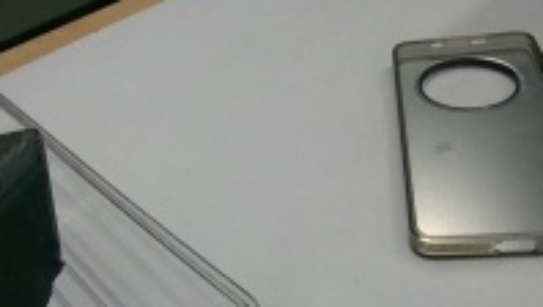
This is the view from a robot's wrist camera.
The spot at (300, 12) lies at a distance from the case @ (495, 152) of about 22.3cm.
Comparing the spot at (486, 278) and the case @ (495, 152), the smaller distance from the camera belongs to the spot at (486, 278).
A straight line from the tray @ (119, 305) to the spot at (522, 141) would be 19.6cm long.
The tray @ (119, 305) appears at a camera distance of 22.9cm.
